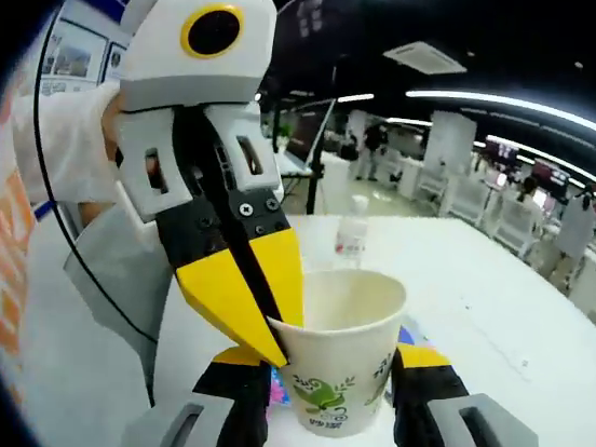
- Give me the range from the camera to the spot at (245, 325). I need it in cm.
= 7.6
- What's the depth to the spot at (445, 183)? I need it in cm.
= 315.0
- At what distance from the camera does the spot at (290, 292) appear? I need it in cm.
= 8.9
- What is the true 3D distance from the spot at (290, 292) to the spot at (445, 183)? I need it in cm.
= 395.5
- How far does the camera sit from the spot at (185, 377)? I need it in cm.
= 22.5
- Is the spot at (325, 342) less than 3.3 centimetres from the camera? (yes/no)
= no
